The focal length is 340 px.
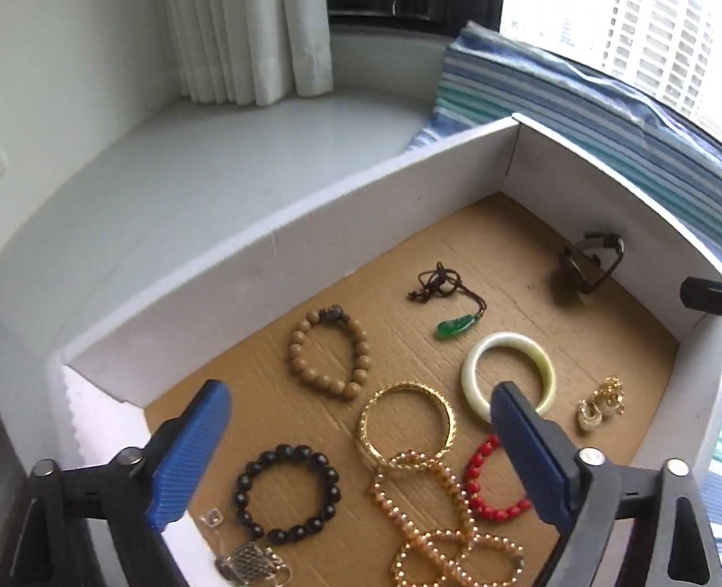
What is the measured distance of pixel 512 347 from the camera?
261mm

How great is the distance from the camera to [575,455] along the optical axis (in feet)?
0.22

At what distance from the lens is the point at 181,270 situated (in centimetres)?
19.0

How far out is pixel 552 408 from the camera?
22.8cm

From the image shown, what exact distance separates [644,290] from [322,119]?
0.52 metres

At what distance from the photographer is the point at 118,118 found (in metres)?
0.53

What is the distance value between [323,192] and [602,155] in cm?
47.5

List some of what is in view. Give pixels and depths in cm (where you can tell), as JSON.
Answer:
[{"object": "white ledge", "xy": [195, 155], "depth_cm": 46.6}, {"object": "gold bangle", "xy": [407, 424]}, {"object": "white box", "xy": [261, 261], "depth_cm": 22.3}, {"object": "pearl necklace", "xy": [445, 534]}, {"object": "green pendant", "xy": [456, 326], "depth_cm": 26.6}, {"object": "white jade bangle", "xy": [507, 381]}]

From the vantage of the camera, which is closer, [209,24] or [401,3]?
[209,24]

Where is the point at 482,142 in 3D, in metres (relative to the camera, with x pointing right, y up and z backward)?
(0.116, 0.144, -0.291)

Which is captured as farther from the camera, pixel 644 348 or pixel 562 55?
pixel 562 55

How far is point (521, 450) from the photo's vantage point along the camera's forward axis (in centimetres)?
8.2

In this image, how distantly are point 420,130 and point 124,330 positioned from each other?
1.552 ft

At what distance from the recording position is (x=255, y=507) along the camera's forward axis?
193 millimetres

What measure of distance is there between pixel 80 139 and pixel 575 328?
0.86m

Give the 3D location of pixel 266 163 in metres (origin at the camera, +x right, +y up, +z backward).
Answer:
(-0.129, 0.178, -0.436)

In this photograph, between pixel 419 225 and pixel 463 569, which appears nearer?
pixel 463 569

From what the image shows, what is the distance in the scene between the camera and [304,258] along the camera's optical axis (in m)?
0.25
